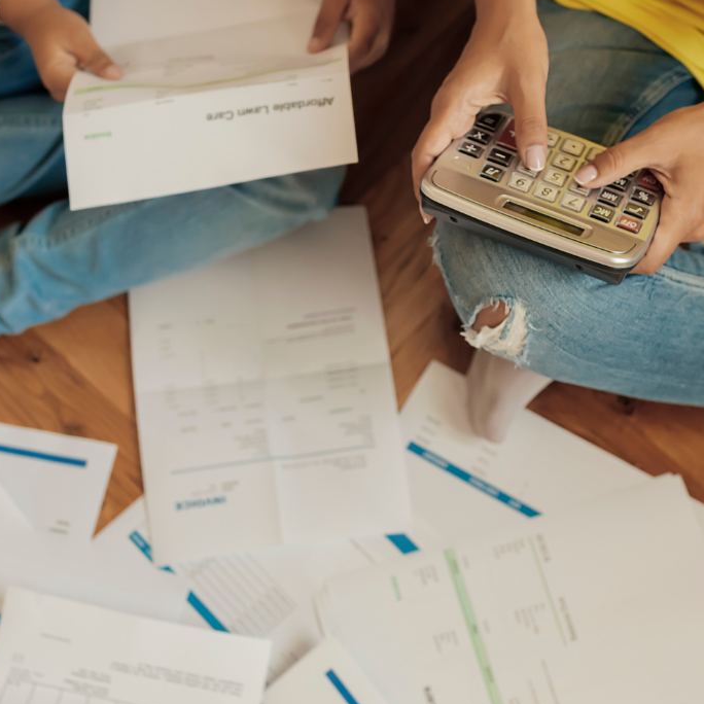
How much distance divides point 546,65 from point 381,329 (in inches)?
13.0

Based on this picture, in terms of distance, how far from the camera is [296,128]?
0.63 m

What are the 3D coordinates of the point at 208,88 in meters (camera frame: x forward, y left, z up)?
(0.63, 0.11, 0.20)

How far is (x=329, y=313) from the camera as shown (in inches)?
32.9

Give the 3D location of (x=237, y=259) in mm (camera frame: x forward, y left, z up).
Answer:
(853, 115, 93)

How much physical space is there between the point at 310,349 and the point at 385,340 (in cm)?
7

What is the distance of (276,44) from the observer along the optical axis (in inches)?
27.2

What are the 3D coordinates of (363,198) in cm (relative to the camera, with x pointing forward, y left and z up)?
(88, -1, 16)

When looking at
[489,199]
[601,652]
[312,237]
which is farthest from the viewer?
[312,237]

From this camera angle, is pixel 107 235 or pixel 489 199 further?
pixel 107 235

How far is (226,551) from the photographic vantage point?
761mm

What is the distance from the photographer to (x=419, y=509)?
772mm

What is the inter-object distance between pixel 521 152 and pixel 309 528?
393 millimetres

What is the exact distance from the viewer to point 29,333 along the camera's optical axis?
2.77 feet

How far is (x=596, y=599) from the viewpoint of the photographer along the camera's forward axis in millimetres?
737

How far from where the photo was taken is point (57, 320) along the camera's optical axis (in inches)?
33.4

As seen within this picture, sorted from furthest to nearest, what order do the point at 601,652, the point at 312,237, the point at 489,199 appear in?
the point at 312,237 > the point at 601,652 > the point at 489,199

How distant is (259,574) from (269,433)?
0.13m

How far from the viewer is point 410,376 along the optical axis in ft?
2.68

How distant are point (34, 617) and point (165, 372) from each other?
0.79 feet

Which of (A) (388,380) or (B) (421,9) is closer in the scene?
(A) (388,380)

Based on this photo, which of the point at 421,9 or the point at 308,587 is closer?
the point at 308,587

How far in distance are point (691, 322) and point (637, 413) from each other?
0.19 m
